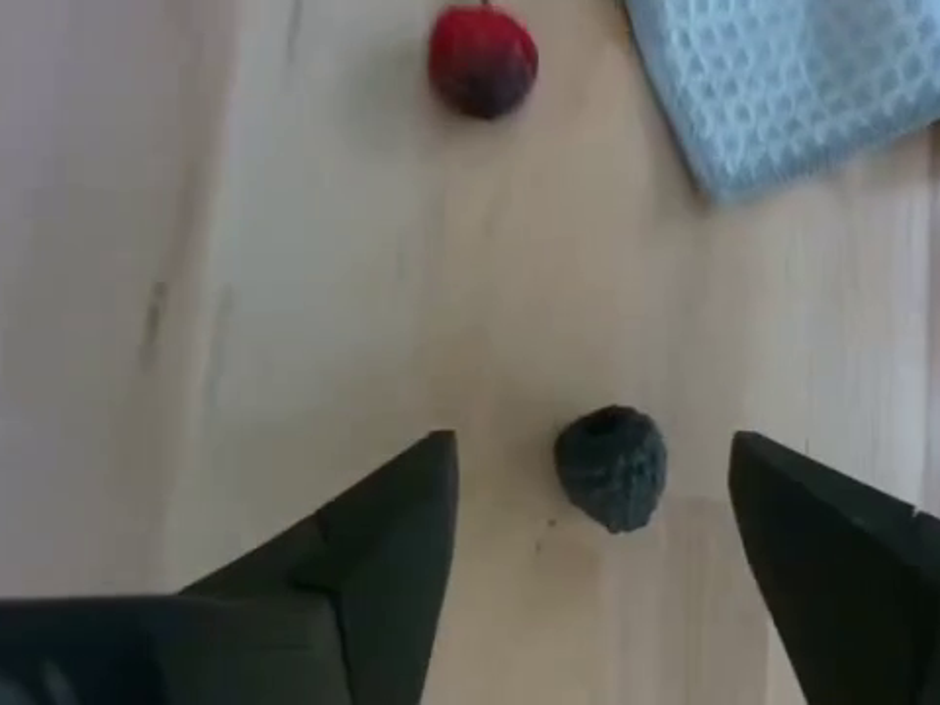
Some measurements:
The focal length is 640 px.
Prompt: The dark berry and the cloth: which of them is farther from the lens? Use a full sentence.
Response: Looking at the dark berry and the cloth, the one further back is the cloth.

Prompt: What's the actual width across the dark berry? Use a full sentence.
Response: The real width of the dark berry is roughly 24 millimetres.

